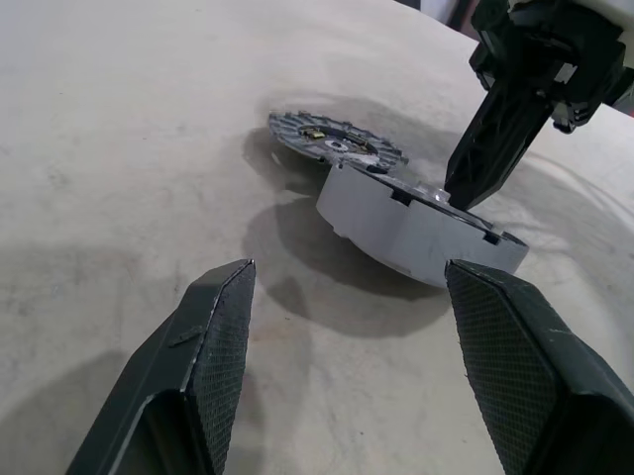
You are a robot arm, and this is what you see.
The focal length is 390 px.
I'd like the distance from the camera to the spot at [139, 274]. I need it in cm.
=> 15.0 centimeters
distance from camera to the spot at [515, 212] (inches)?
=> 10.5 inches
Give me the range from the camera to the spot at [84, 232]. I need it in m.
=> 0.157 meters
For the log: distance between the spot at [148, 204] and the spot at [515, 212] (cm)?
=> 23.3 centimeters
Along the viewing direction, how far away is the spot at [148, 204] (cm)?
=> 17.7 centimeters
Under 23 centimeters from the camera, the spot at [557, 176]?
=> No
